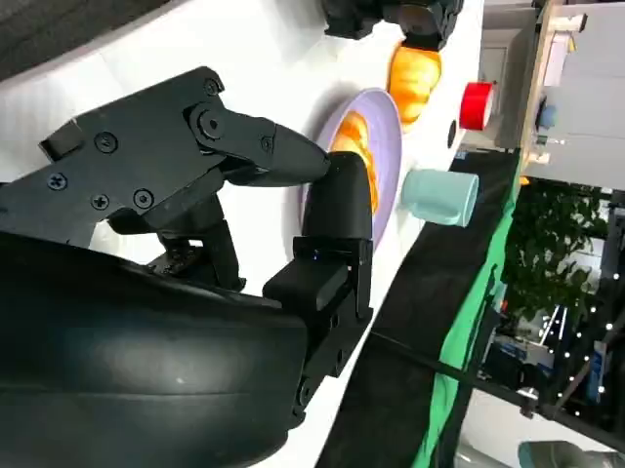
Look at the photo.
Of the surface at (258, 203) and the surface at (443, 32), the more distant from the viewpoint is the surface at (258, 203).
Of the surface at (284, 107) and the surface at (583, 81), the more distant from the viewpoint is the surface at (583, 81).
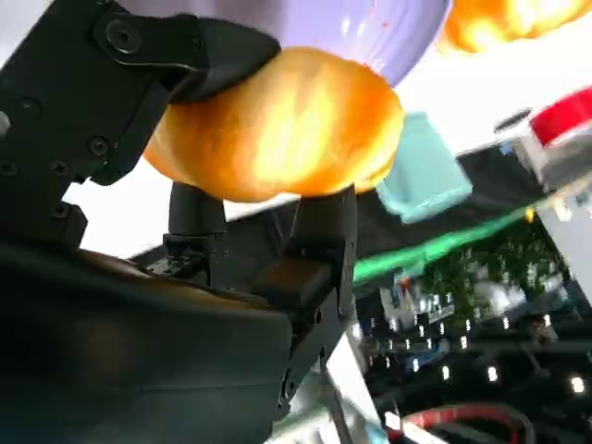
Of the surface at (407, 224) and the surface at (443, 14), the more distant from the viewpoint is the surface at (407, 224).
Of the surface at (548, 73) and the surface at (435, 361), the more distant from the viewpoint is the surface at (435, 361).
